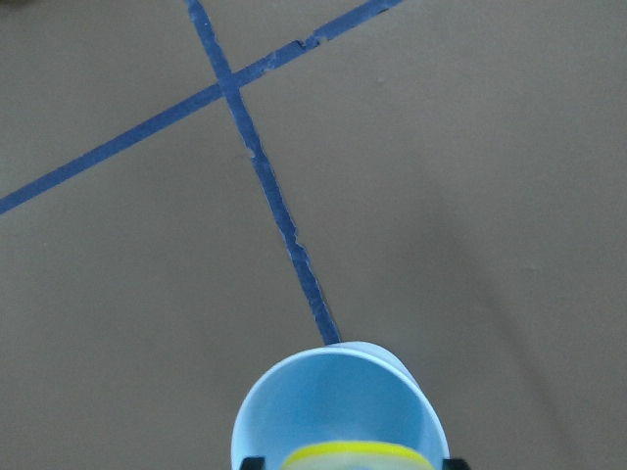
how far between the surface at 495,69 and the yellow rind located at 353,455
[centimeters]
About 20.1 cm.
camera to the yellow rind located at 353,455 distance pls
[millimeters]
It's about 146 mm away.
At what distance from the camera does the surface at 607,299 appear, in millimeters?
It's 220 mm away.
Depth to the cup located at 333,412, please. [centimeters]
Looks like 23.6 cm.
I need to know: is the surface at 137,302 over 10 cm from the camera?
Yes
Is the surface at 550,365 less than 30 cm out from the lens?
Yes
